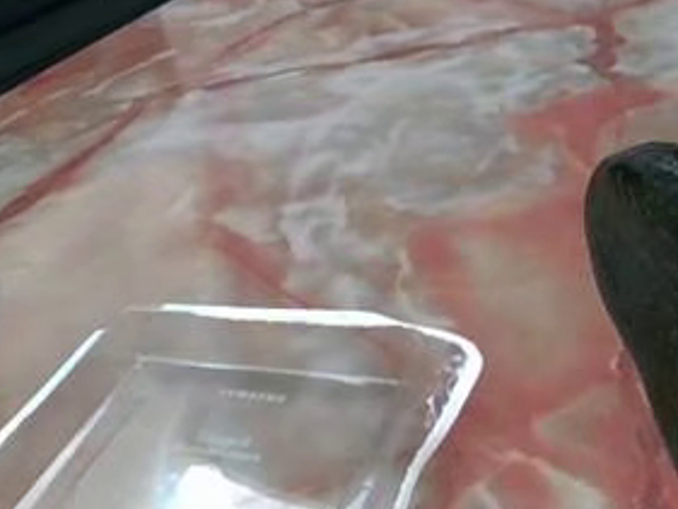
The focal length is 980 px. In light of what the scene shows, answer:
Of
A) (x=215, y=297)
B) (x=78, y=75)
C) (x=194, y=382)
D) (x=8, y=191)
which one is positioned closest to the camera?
(x=194, y=382)

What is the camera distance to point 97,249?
361 millimetres

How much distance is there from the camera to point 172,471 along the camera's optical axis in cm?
23.6

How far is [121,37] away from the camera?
2.192ft

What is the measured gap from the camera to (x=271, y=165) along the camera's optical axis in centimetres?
40.4

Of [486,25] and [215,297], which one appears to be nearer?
[215,297]

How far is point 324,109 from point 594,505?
0.27 m

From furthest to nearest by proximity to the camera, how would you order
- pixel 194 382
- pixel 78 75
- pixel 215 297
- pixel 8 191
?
1. pixel 78 75
2. pixel 8 191
3. pixel 215 297
4. pixel 194 382

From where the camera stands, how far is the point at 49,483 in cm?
23.9

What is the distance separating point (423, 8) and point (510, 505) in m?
0.40

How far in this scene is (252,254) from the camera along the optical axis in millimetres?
333

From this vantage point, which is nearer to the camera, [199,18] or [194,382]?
[194,382]

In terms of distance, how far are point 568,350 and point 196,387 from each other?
97mm

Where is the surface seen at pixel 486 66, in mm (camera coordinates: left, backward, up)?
(-64, -456, 85)

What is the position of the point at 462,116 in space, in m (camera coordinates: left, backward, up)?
(-0.048, -0.410, 0.056)

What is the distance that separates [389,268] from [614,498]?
115 millimetres

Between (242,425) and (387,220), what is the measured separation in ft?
0.38

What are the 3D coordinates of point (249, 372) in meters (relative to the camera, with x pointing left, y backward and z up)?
(0.025, -0.267, -0.032)

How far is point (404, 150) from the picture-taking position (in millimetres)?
391

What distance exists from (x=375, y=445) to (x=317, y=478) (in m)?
0.02

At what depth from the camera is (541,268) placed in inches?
11.58

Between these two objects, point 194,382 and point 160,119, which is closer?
point 194,382

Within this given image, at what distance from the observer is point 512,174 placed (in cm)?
35.4
